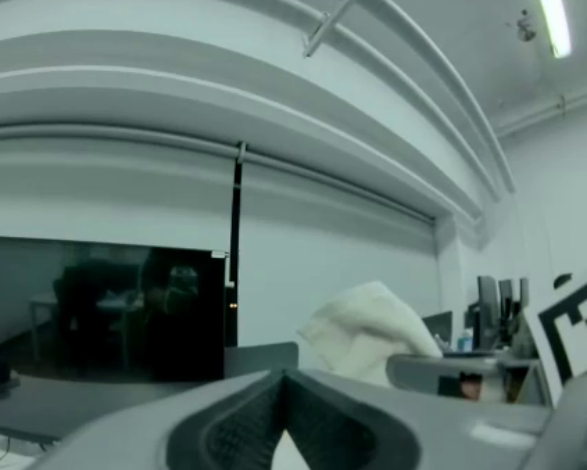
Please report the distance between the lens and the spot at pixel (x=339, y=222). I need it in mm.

Roughly 905mm from the viewpoint.

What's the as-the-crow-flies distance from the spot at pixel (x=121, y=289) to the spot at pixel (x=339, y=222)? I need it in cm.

Approximately 81.9cm.

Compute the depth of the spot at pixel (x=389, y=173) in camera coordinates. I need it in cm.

The camera is 88.7cm from the spot at pixel (x=389, y=173).

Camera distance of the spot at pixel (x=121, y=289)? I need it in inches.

Its depth is about 8.3in.

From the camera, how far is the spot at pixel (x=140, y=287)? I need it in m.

It's roughly 0.226m from the lens.

